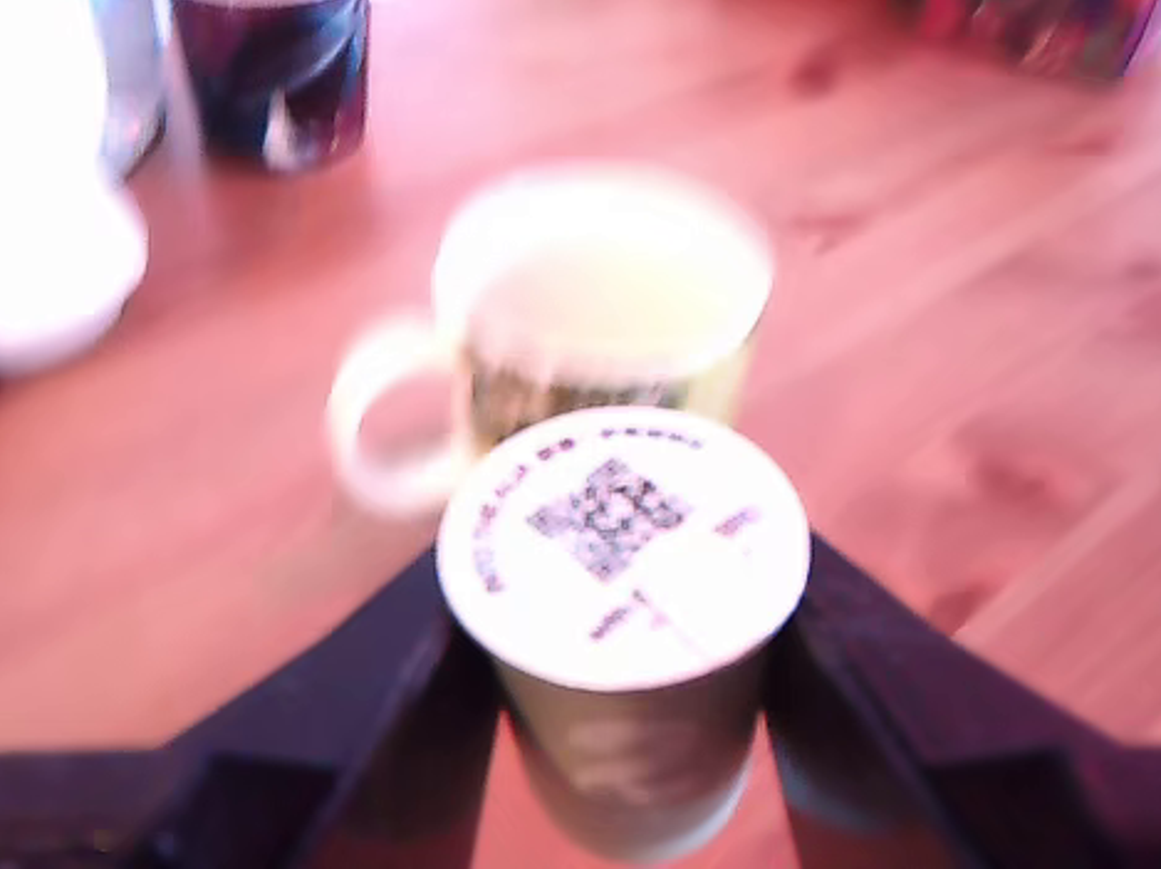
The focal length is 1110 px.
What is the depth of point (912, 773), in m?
0.074
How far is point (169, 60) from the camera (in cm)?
52.5
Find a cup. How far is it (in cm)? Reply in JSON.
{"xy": [627, 545], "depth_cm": 10.0}
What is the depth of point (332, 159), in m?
0.466
